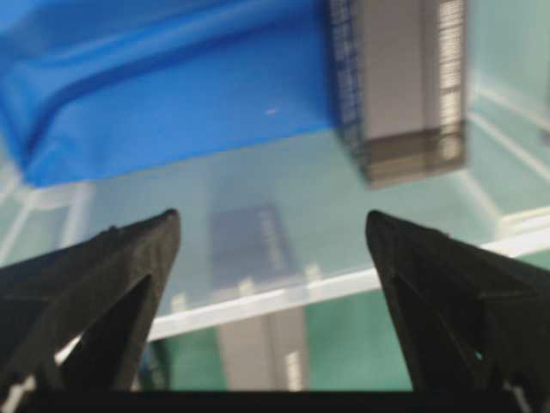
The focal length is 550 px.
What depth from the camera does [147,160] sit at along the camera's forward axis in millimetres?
341

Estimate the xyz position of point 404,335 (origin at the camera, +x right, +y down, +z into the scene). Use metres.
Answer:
(0.033, 0.032, 0.133)

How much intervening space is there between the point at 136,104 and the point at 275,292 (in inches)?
6.02

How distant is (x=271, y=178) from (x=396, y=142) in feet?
0.274

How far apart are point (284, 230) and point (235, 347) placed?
0.349 feet

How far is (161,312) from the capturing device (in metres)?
0.241

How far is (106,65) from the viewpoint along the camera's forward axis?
1.033 ft

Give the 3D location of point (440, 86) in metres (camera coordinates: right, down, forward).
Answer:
(0.080, -0.053, 0.251)

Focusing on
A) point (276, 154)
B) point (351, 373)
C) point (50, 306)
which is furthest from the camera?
point (351, 373)

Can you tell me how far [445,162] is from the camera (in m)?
0.269

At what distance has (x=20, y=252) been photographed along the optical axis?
1.006 ft

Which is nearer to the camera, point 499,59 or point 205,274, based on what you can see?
point 205,274

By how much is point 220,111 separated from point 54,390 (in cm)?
25.4

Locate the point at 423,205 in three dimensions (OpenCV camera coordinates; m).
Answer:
(0.078, 0.001, 0.272)

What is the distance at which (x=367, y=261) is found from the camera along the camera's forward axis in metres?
0.244

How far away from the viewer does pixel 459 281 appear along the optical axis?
3.98 inches

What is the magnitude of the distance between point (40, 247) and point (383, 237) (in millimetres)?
236

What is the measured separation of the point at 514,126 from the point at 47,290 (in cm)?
27.4

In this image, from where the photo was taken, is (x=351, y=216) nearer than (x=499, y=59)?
Yes

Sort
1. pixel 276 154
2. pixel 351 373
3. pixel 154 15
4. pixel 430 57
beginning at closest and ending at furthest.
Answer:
pixel 430 57
pixel 154 15
pixel 276 154
pixel 351 373

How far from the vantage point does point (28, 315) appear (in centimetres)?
9.2

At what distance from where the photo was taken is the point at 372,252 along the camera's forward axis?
0.519ft

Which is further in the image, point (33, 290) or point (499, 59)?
point (499, 59)
